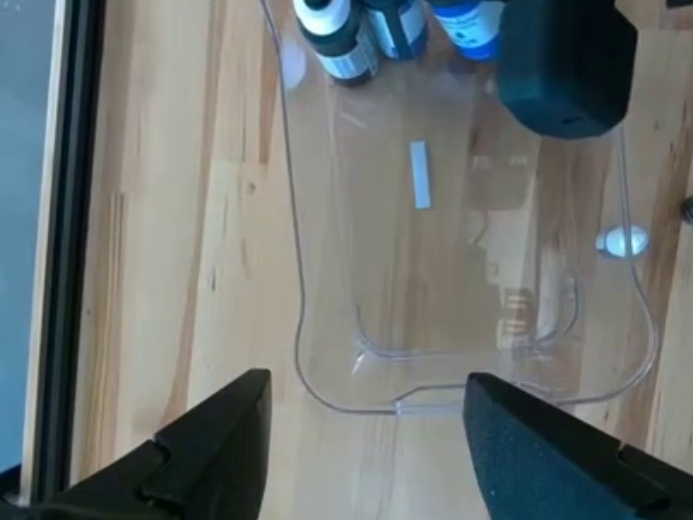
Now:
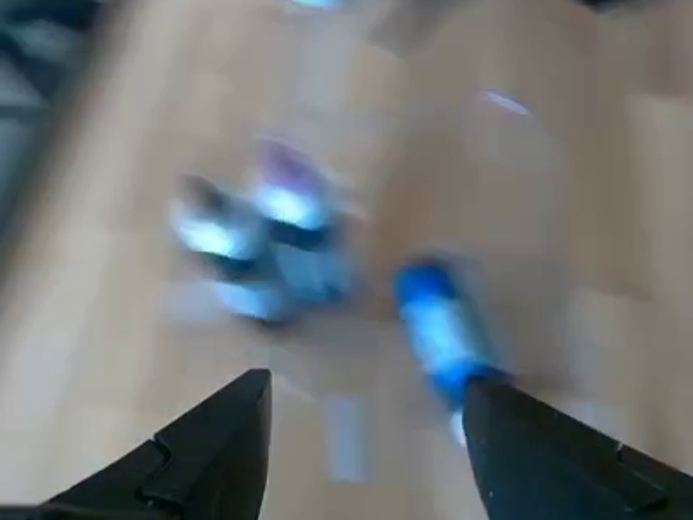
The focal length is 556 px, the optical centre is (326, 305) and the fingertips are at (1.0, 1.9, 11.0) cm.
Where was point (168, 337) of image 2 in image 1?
[275, 101]
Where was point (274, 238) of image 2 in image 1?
[372, 9]
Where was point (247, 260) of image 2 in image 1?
[349, 33]
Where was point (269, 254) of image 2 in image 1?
[363, 21]
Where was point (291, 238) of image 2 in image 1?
[383, 4]
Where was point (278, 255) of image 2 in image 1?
[370, 21]
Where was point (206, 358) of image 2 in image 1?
[309, 116]
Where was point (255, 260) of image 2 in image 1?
[354, 31]
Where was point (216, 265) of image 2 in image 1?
[325, 41]
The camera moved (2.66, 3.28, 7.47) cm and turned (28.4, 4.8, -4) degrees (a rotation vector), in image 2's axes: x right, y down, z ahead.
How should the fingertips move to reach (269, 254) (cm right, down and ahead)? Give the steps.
Match in image 1: (363, 21)
Lens distortion: small
With the camera's turn undone = (363, 21) rotated by (-28.4, -4.8, 4) degrees = (322, 320)
Parallax in y = 320 − 254 = 66 px
Pixels from centre = 320 − 305 = 15 px
Depth = (focal length × move down − pixels from centre × move ahead) / parallax = (556 × 3.28 − 15 × 7.47) / 66 = (1823.68 − 112.05) / 66 = 1711.63 / 66 = 25.9 cm
Right of the camera = (x − centre x) × depth / focal length = (269 − 326) × 25.9 / 556 = -2.7 cm
Down from the camera = (y − centre y) × depth / focal length = (254 − 305) × 25.9 / 556 = -2.4 cm
Offset = (right, down, depth) − fingertips = (-2.7, -2.4, 25.9) − (1.0, 1.9, 11.0) = (-3.7, -4.3, 14.9) cm
Is that point where the fingertips would close? no
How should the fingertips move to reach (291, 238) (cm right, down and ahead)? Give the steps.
Match in image 1: (383, 4)
Lens distortion: small
With the camera's turn undone = (383, 4) rotated by (-28.4, -4.8, 4) degrees = (341, 308)
Parallax in y = 308 − 238 = 70 px
Pixels from centre = 308 − 305 = 3 px
Depth = (focal length × move down − pixels from centre × move ahead) / parallax = (556 × 3.28 − 3 × 7.47) / 70 = (1823.68 − 22.41) / 70 = 1801.27 / 70 = 25.7 cm
Right of the camera = (x − centre x) × depth / focal length = (291 − 326) × 25.7 / 556 = -1.6 cm
Down from the camera = (y − centre y) × depth / focal length = (238 − 305) × 25.7 / 556 = -3.1 cm
Offset = (right, down, depth) − fingertips = (-1.6, -3.1, 25.7) − (1.0, 1.9, 11.0) = (-2.6, -5.0, 14.7) cm
Is that point where the fingertips would close? no
